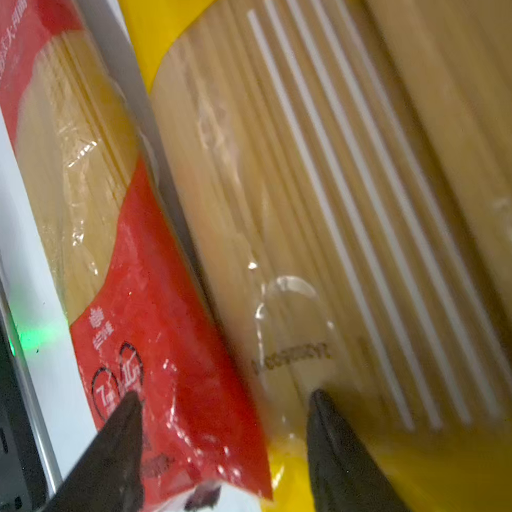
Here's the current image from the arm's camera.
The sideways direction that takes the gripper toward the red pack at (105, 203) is left.
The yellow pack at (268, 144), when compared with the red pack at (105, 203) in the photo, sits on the right.
